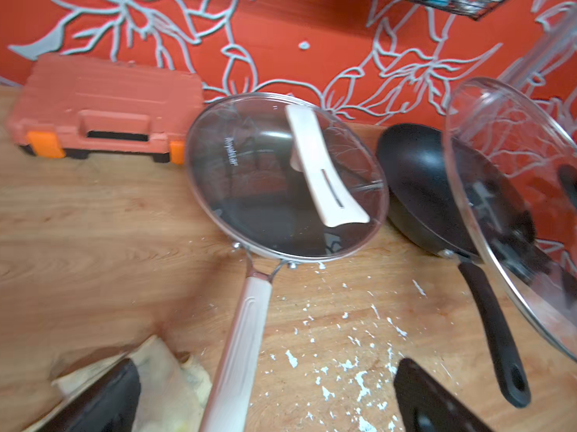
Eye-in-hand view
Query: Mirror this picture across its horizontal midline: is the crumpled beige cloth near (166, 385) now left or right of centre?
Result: left
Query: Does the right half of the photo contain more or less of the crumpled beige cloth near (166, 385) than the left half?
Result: less
